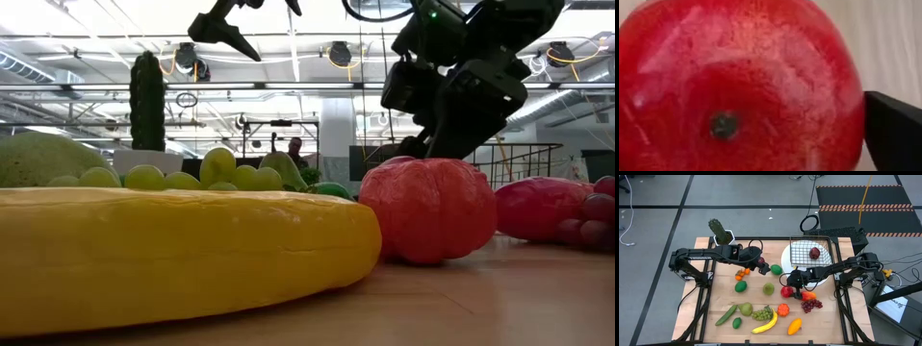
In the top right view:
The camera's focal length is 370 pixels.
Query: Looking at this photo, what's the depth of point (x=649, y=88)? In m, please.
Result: The z-distance from the camera to point (x=649, y=88) is 0.08 metres.
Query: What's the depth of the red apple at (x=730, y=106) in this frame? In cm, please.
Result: The red apple at (x=730, y=106) sits 8 centimetres from the camera.
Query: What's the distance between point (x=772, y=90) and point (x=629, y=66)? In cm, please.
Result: Point (x=772, y=90) and point (x=629, y=66) sit about 3 centimetres from each other.
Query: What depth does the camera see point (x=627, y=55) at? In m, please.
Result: The estimated depth of point (x=627, y=55) from the camera is 0.08 metres.
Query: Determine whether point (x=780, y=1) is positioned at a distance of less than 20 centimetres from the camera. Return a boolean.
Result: true
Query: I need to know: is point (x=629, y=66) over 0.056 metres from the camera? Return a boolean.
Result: true
